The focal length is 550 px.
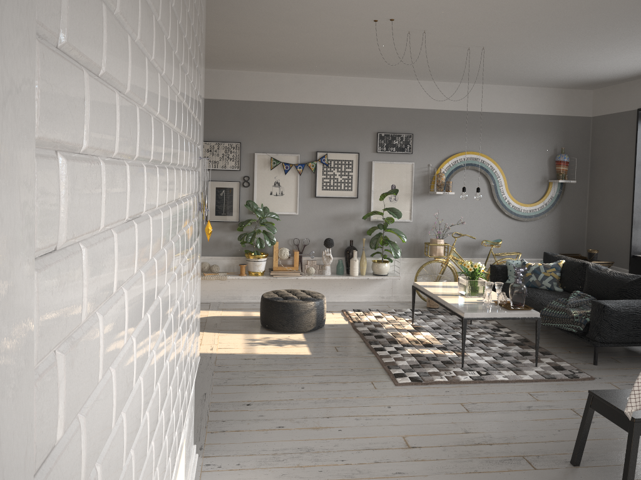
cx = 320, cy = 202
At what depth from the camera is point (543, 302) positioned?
6005mm

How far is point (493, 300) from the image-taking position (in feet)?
17.7

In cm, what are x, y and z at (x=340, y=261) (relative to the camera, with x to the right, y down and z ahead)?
(27, 78, 724)

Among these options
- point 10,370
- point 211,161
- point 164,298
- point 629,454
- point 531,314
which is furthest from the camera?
point 211,161

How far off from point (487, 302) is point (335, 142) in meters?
3.06

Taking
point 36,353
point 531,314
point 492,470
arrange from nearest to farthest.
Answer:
point 36,353
point 492,470
point 531,314

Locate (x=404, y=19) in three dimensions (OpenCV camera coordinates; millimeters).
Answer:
(703, -1532, 4624)

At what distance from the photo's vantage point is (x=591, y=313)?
5.14 metres

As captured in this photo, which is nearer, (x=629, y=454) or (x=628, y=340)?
(x=629, y=454)

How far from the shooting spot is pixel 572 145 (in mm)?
7817

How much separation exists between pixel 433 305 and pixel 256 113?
11.0 ft

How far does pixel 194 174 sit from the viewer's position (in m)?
2.56

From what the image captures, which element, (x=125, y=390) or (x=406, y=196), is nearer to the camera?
(x=125, y=390)

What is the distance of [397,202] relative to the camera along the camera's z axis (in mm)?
7471

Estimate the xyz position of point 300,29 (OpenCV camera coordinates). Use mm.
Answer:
(-185, -1575, 5050)

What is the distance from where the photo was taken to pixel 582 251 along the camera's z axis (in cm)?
792

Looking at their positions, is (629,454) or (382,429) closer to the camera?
(629,454)

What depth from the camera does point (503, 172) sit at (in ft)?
25.2

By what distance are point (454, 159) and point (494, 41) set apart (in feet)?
8.07

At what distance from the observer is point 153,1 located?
4.25ft

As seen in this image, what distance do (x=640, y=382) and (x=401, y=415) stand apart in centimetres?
171

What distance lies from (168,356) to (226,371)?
306 centimetres

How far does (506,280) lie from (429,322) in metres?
1.28
